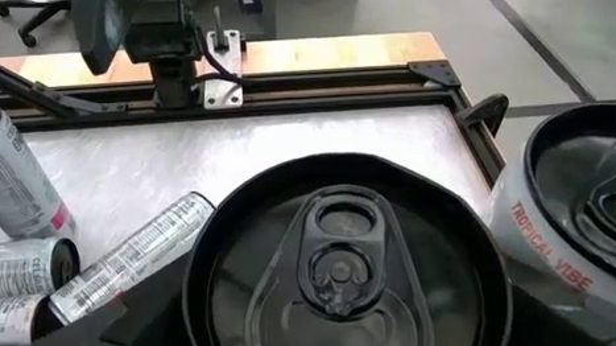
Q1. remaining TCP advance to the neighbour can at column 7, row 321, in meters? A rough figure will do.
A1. 0.17m

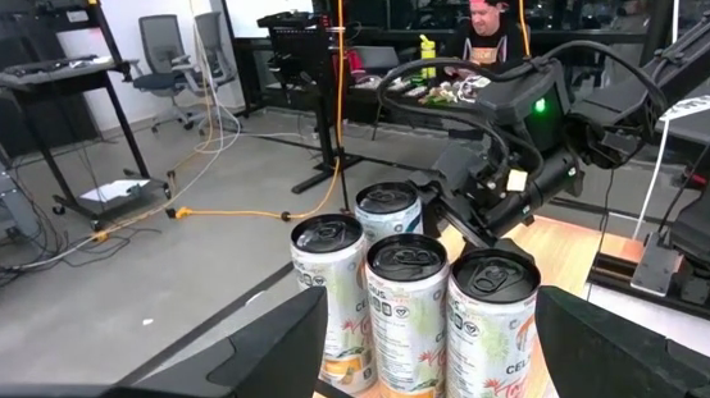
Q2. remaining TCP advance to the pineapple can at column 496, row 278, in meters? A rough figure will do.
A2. 0.13m

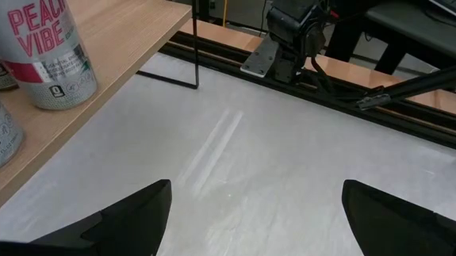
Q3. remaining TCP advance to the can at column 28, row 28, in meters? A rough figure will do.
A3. 0.08m

